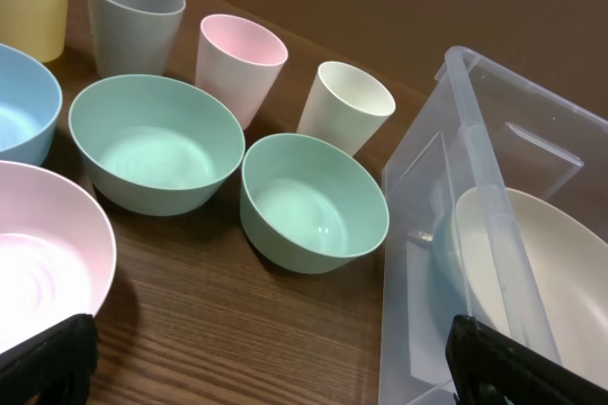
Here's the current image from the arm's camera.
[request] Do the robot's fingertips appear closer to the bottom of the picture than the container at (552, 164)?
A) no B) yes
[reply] B
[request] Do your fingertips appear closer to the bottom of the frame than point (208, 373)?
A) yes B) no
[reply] B
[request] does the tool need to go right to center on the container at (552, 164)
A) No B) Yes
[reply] B
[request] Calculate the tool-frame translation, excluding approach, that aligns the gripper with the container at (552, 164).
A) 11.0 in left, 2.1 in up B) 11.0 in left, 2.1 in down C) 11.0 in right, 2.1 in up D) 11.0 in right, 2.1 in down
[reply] D
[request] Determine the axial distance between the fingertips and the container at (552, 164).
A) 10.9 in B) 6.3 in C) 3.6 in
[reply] A
